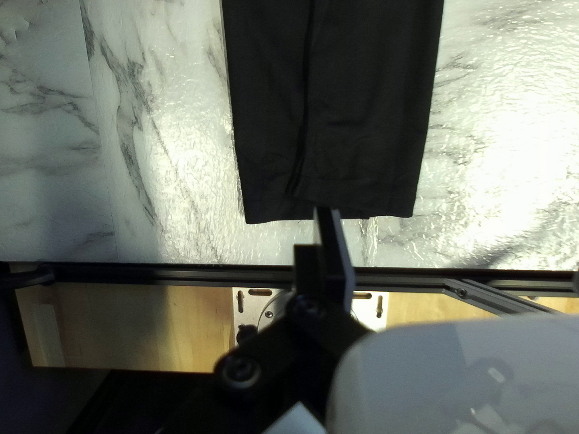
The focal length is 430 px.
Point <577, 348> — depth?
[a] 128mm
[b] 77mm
b
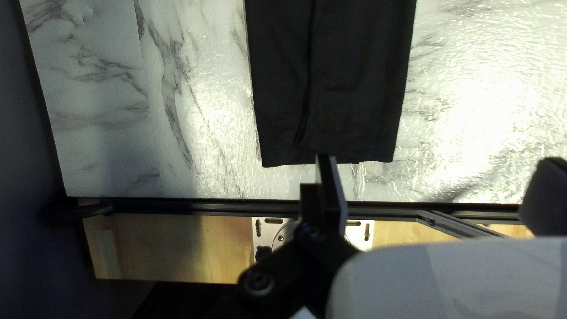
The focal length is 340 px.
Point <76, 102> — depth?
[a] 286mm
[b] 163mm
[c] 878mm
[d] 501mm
d
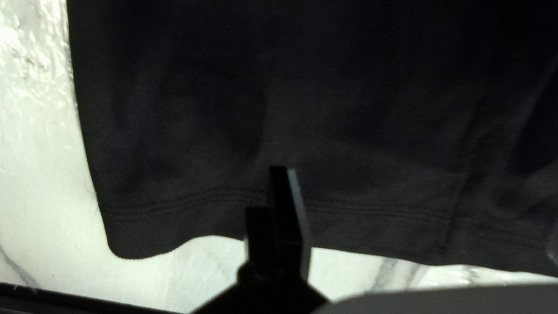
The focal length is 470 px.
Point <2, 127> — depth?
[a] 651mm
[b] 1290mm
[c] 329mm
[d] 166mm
d
